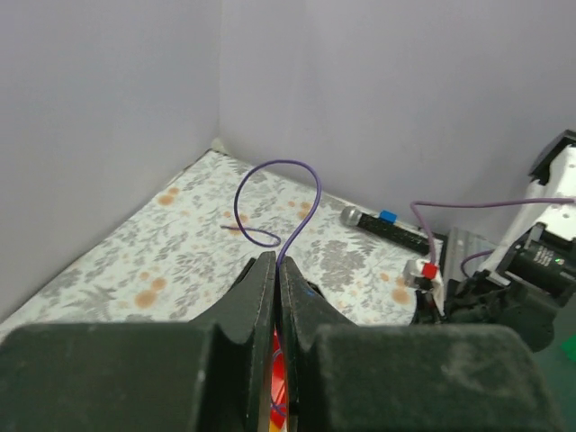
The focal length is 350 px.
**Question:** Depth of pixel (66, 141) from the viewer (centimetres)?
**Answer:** 60.2

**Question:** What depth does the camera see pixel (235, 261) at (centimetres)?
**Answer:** 78.3

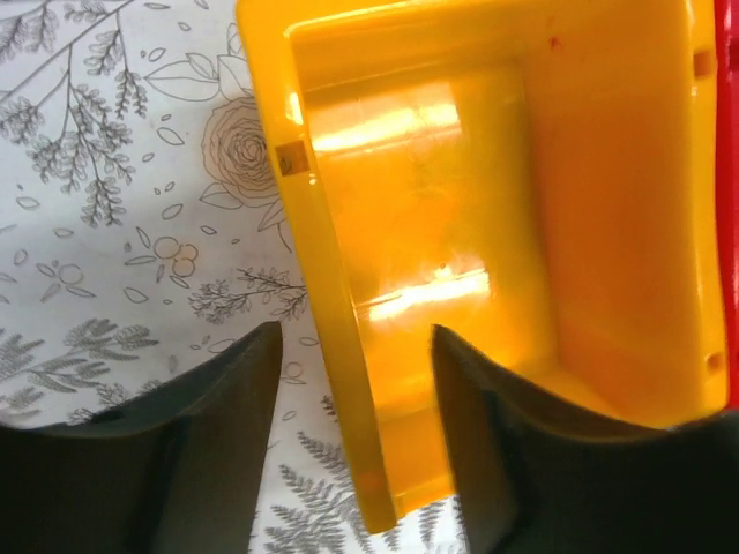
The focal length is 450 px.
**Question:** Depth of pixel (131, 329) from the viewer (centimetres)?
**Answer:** 18.0

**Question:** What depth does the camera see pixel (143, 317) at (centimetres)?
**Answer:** 18.0

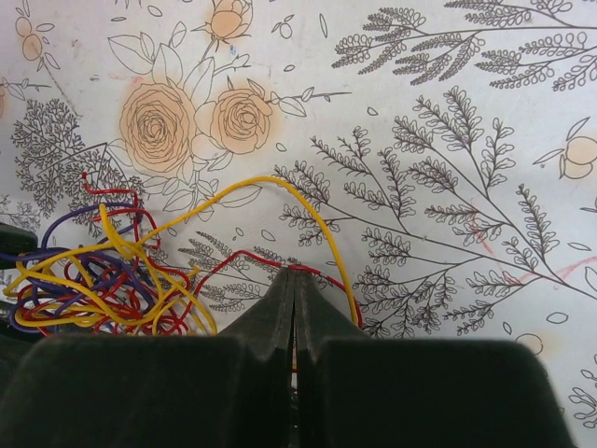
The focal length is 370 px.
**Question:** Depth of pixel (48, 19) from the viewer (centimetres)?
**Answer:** 16.8

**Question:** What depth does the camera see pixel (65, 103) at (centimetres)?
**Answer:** 17.3

